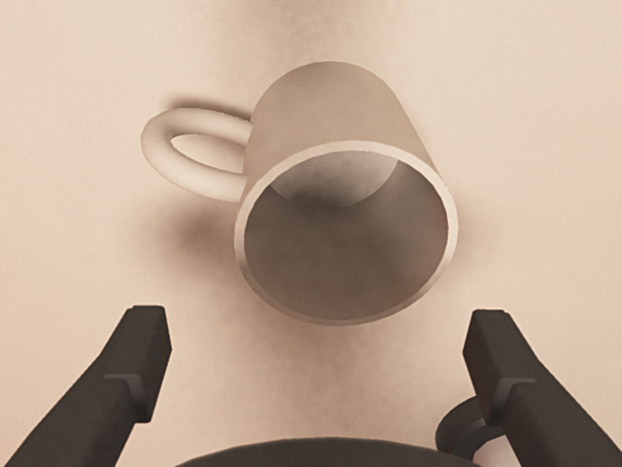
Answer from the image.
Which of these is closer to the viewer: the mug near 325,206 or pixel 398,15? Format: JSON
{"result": "pixel 398,15"}
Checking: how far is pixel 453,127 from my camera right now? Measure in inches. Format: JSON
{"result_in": 9.1}
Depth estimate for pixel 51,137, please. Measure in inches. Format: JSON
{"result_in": 8.9}
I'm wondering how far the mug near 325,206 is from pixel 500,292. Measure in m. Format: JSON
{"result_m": 0.116}
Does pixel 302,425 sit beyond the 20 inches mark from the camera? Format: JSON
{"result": false}
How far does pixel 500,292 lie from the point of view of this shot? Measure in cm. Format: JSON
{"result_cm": 28.8}
